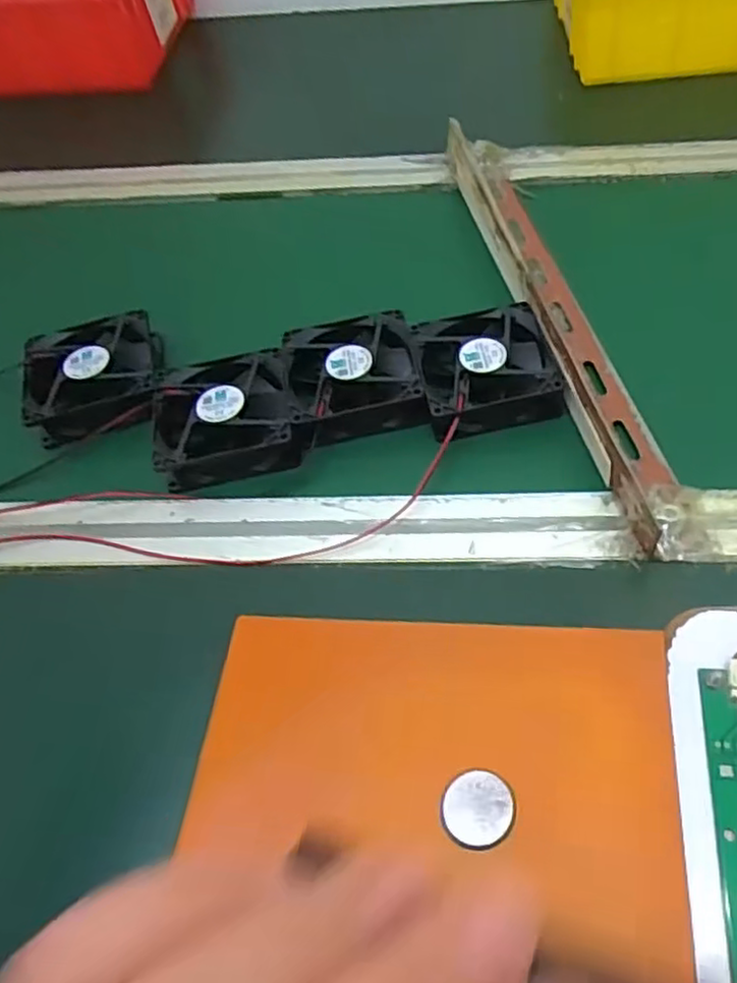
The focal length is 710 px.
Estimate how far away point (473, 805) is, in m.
0.283
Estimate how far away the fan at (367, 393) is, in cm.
44.4
